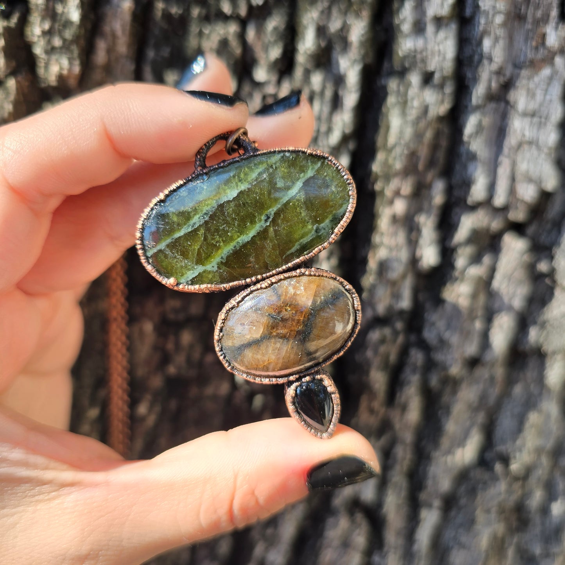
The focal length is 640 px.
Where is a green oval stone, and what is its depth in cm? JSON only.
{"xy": [246, 218], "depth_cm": 13.4}
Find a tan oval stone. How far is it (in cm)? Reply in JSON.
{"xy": [289, 326], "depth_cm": 13.5}
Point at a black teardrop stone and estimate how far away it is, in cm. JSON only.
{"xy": [314, 404], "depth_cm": 13.9}
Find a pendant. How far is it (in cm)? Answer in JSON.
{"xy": [261, 250], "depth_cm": 13.6}
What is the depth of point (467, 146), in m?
0.150
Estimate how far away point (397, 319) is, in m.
0.163
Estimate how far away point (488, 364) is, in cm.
15.4
